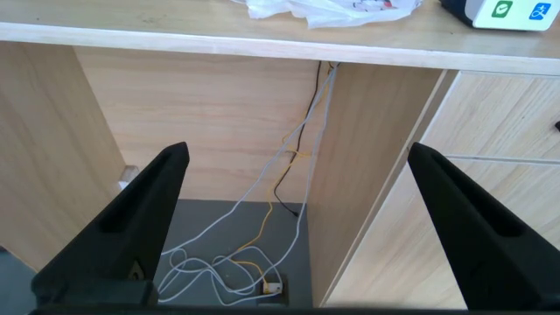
<question>distance from camera to the point at (335, 206)? A rough figure will do. Reply in plain English.</question>
<answer>79 centimetres, roughly.</answer>
<question>For this image, is the point at (297, 266) less than 50 centimetres away from the camera? (Y/N)</question>
<answer>N</answer>
<question>Distance from camera to the point at (178, 16): does it exceed 24 centimetres? (Y/N)</question>
<answer>Y</answer>
<question>Does the point at (237, 47) sit beyond the 68 centimetres mark from the camera? (Y/N)</question>
<answer>N</answer>
<question>Is the point at (531, 181) or the point at (292, 89) the nearer one? Reply in plain English.</question>
<answer>The point at (531, 181), by the look of it.</answer>
<question>What distance separates the point at (237, 47) from the point at (178, 16)? A rough figure will do. Reply in plain English.</question>
<answer>Somewhere around 9 centimetres.</answer>
